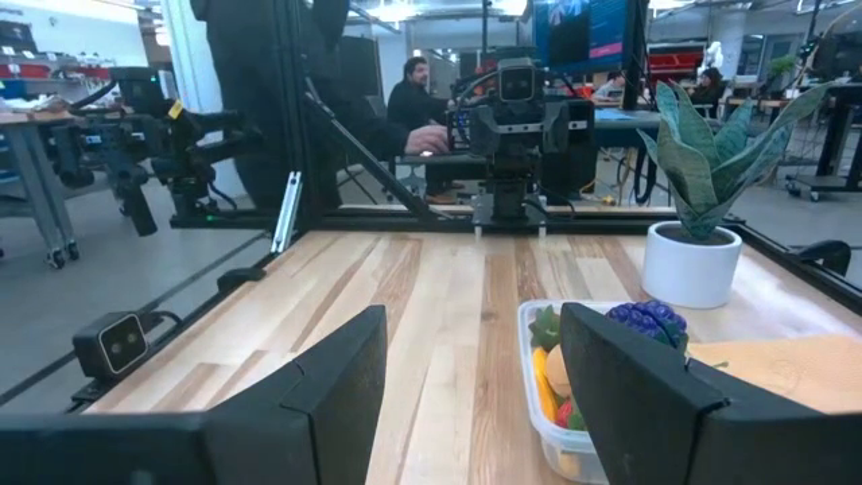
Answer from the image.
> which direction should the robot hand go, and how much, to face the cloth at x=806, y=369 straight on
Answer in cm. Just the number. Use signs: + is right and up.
(28.5, -15.7)
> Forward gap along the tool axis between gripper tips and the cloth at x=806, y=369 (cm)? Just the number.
19.2
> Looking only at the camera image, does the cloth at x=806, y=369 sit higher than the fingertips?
no
